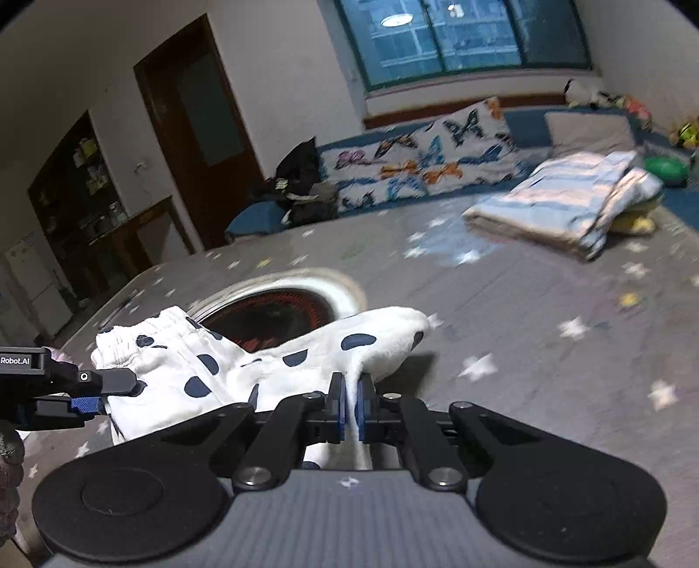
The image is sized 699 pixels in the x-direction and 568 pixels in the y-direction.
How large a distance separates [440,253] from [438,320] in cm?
12.8

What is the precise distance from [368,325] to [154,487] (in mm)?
159

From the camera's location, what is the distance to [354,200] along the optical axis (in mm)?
1717

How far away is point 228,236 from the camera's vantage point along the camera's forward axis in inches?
60.31

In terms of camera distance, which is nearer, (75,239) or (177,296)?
(177,296)

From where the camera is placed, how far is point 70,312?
3281 mm

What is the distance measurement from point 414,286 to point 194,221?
8.852 feet

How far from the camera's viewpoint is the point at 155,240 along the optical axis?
8.933 feet

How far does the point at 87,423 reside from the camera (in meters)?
0.286

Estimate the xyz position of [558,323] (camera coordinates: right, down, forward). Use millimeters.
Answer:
(170, 17, 223)

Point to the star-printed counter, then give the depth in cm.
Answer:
(545, 306), 24.4 cm

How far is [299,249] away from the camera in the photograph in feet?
1.704

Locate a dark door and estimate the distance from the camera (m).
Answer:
[196, 127], 2.292 m

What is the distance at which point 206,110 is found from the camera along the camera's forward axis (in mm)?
2193

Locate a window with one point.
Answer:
[459,39]

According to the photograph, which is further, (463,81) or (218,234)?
(218,234)

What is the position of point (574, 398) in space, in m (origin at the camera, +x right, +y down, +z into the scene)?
(0.146, 0.062, 0.166)

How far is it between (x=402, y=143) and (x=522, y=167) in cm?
70.7

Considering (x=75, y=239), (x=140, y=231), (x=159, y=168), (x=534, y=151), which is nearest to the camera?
(x=534, y=151)

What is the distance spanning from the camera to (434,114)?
1995 mm
